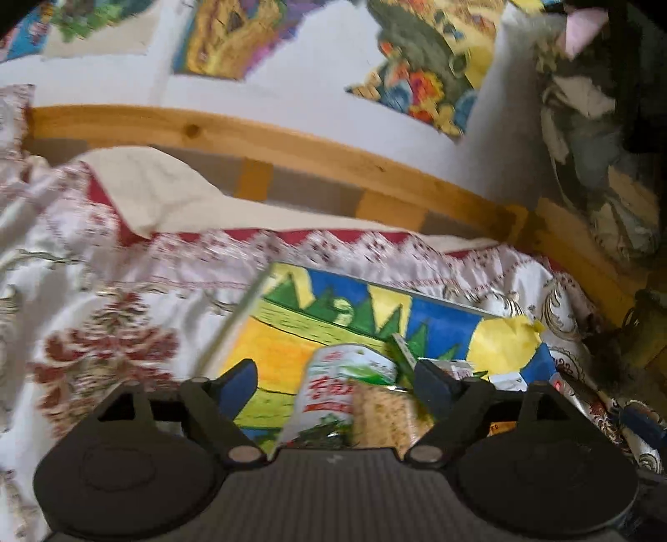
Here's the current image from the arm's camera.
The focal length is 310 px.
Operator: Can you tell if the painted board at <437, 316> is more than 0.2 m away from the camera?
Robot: yes
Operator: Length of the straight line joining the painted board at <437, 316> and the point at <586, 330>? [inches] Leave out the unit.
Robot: 9.6
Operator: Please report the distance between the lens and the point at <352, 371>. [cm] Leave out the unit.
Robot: 26.5
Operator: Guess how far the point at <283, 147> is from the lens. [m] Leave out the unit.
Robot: 0.407
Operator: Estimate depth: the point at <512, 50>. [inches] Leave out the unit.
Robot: 16.0
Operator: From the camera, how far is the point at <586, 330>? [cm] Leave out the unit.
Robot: 34.0
